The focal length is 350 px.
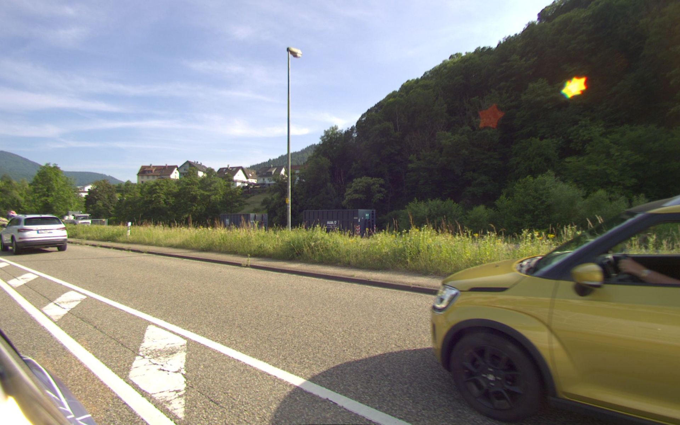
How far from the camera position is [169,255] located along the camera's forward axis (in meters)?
12.9

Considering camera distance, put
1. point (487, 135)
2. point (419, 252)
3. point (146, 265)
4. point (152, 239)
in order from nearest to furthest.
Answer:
point (419, 252) < point (146, 265) < point (152, 239) < point (487, 135)

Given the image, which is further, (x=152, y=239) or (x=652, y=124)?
(x=652, y=124)

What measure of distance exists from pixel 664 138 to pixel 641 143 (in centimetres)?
411

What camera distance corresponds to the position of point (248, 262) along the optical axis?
10.1 m

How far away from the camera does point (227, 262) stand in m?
10.3

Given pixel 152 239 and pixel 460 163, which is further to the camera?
pixel 460 163

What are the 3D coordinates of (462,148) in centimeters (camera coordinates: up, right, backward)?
(1335, 2774, -7676)

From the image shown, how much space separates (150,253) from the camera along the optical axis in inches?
553

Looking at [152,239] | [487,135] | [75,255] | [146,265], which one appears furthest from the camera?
[487,135]

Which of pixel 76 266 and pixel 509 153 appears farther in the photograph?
pixel 509 153

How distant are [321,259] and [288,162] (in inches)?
219

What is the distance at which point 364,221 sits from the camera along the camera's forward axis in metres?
31.2

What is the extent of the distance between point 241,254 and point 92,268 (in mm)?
4346

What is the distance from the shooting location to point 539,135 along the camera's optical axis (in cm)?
7320

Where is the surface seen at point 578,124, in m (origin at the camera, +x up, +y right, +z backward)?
(16.25, 46.94, -68.08)

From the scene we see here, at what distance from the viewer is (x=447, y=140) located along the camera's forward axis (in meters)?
78.1

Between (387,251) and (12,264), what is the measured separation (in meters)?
12.9

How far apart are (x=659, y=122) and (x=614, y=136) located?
57.7 feet

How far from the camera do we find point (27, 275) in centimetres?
957

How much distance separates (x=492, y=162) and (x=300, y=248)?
74.1m

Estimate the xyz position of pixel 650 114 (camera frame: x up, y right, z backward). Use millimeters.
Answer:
(17964, 60561, -67767)

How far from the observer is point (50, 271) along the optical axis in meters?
10.1
